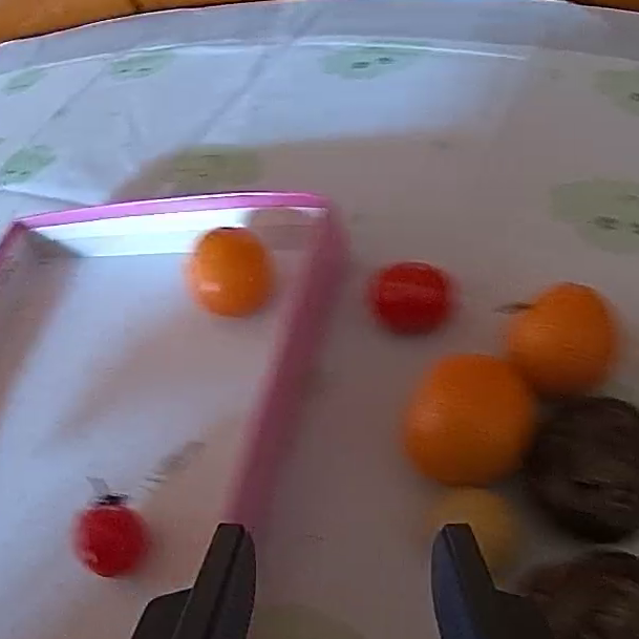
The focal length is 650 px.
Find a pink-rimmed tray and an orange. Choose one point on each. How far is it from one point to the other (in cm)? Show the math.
Pink-rimmed tray: pixel (283, 393), depth ≈ 21.4 cm
Orange: pixel (231, 270), depth ≈ 24.4 cm
Gap in the image plane ≈ 5.2 cm
Depth gap = 24.4 − 21.4 = 3.0 cm
Distance = √(gap in the image plane² + depth gap²) = √(5.2² + 3.0²) = 6.0 cm
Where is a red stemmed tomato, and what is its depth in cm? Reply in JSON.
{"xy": [112, 540], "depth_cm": 19.8}
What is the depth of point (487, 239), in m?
0.258
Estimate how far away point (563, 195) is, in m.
0.260
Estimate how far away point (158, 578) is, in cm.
20.8
